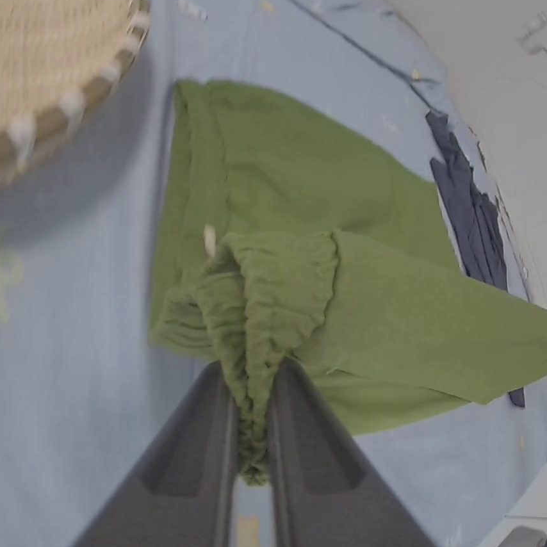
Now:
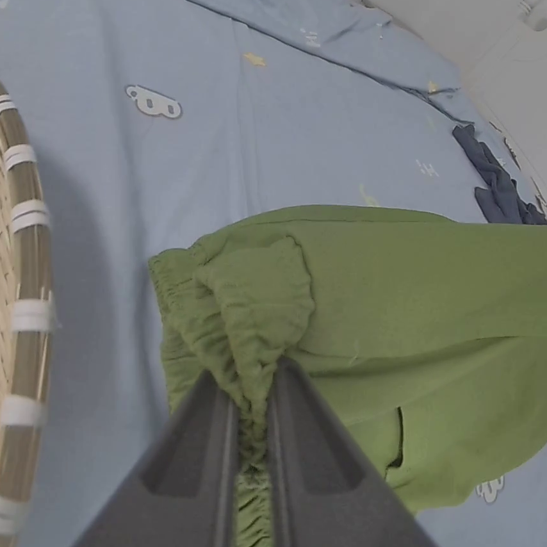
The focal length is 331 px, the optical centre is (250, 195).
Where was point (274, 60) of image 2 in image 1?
[282, 11]
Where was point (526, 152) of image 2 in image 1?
[495, 158]
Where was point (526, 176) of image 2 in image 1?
[490, 176]
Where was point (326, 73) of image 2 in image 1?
[322, 33]
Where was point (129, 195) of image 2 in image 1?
[167, 48]
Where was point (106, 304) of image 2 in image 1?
[144, 93]
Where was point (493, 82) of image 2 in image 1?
[479, 92]
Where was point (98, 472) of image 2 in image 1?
[116, 174]
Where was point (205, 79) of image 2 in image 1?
[227, 5]
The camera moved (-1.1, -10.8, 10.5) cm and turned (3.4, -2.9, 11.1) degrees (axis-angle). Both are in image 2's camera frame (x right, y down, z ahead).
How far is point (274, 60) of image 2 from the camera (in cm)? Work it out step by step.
In image 1: (282, 11)
Lens distortion: too large to triangulate
Depth ≈ 44.7 cm
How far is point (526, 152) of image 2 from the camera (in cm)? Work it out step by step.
In image 1: (495, 158)
Lens distortion: too large to triangulate
Depth ≈ 91.2 cm
